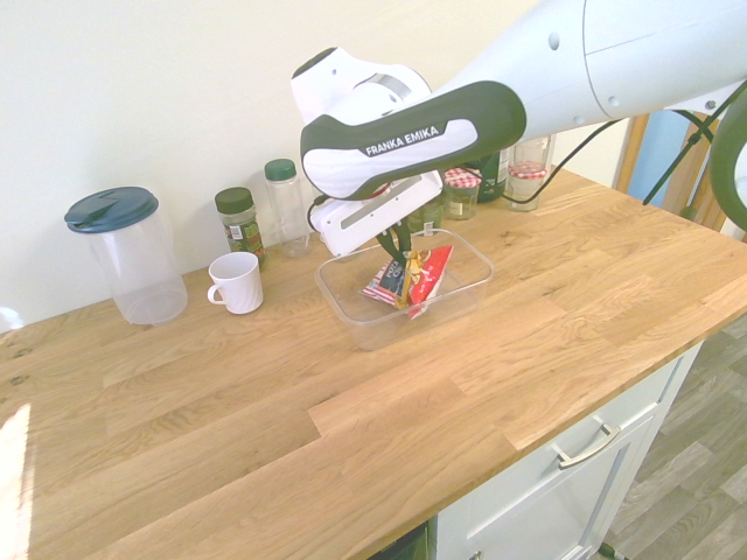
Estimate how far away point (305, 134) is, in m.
0.494
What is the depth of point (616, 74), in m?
0.320
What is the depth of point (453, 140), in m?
0.396
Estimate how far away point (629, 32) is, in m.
0.303
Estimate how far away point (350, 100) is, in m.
0.499
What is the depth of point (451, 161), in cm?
41.2
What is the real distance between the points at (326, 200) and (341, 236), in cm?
5.7
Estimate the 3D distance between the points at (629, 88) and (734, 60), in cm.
5.8
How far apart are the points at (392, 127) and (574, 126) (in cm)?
15.2
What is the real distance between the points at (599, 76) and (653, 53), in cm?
3.5
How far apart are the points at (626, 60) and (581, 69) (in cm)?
3.0
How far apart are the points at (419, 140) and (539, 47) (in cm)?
11.6
